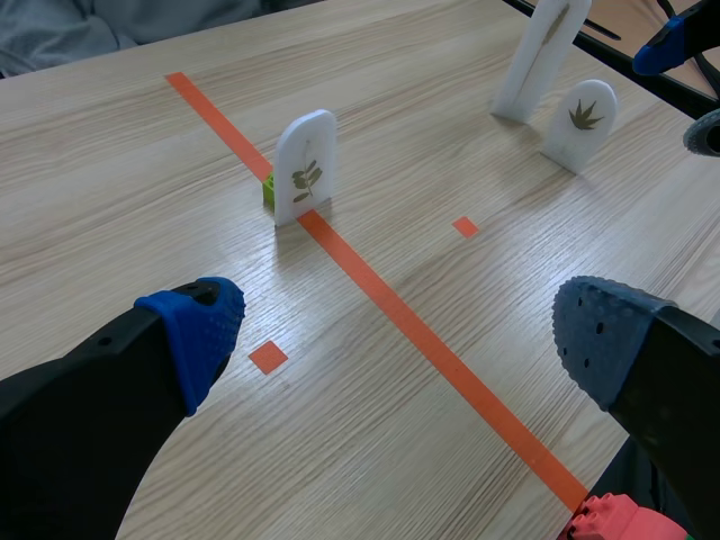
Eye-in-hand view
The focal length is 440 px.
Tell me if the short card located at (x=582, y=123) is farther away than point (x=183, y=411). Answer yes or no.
yes
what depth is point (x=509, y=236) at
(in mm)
407
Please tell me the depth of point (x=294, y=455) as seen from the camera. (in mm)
277
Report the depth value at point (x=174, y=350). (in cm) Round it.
9
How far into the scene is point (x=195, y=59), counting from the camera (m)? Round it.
0.48
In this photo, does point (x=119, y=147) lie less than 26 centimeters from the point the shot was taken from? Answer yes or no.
no
